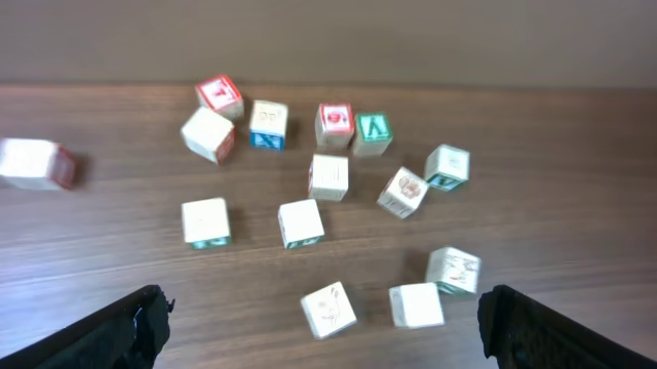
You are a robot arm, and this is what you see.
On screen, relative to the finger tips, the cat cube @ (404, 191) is higher.
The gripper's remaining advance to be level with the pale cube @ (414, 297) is 12.1cm.
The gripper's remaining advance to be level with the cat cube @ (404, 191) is 18.6cm.
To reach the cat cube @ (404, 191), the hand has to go right.
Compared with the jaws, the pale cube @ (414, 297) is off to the right.
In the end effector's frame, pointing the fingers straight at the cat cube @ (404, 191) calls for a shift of 6.5cm to the right and 5.9cm down.
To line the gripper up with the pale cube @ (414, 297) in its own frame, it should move 6.5cm to the right and 11.8cm down.
